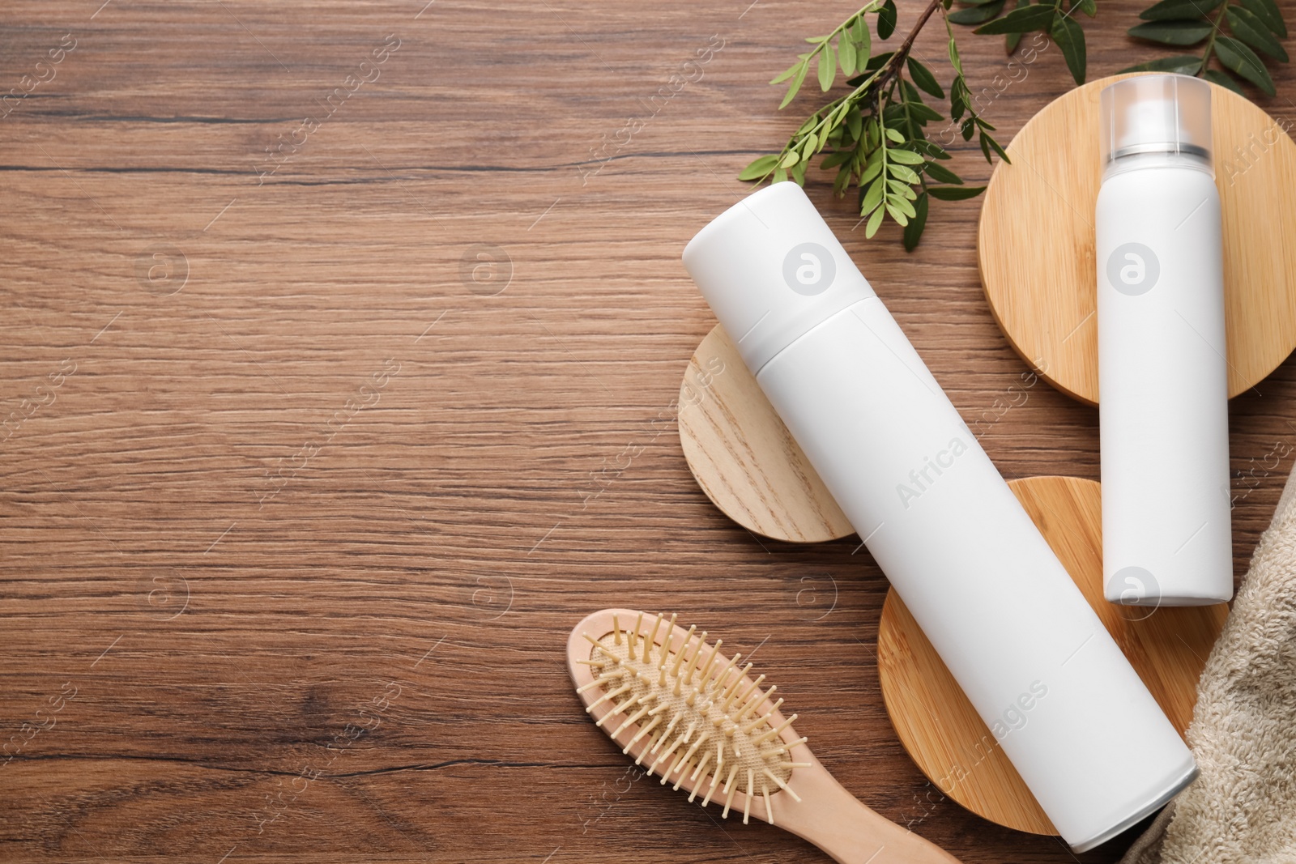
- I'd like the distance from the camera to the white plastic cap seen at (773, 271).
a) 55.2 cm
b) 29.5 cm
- b
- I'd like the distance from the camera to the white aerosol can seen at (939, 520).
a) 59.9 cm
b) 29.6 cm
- b
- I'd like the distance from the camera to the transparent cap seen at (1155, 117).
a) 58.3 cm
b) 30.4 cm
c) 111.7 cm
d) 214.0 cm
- b
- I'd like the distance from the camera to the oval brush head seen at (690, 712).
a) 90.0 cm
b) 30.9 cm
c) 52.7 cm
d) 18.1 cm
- b
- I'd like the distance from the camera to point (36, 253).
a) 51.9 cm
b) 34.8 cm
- b
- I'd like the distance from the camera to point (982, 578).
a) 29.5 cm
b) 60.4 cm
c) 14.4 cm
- a
